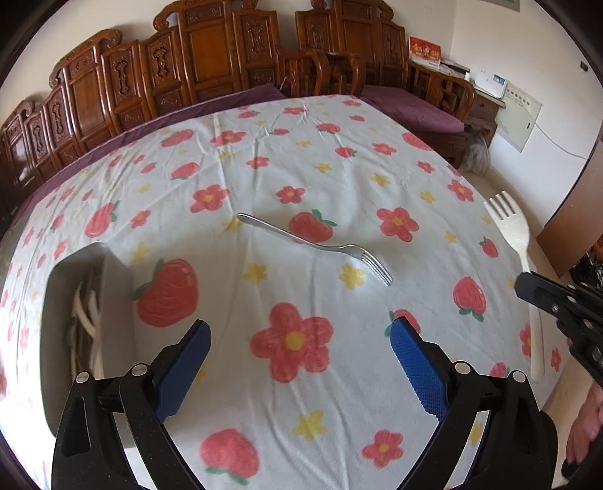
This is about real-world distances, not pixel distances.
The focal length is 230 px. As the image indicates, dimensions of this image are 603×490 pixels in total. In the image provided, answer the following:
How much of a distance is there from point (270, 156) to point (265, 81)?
0.939 metres

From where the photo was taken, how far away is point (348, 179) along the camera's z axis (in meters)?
0.308

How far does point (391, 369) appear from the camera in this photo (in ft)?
0.560

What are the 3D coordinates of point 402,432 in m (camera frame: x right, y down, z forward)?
(0.084, 0.146, 0.137)

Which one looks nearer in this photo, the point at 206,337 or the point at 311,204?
the point at 206,337

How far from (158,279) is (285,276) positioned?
141 millimetres

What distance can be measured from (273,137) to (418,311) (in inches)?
14.32

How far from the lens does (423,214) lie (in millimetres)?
274

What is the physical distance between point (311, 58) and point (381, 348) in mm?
825

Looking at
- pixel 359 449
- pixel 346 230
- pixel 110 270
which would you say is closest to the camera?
pixel 359 449

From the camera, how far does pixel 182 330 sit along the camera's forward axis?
0.189 metres

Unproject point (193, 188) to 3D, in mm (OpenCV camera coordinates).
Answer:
(-155, -98, 301)

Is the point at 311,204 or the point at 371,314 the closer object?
the point at 371,314

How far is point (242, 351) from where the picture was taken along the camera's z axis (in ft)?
0.593

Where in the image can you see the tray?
(56,286)

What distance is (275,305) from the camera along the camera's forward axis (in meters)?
0.205

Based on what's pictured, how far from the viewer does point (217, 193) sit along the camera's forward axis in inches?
11.52

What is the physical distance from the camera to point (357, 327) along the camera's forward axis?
0.193 meters
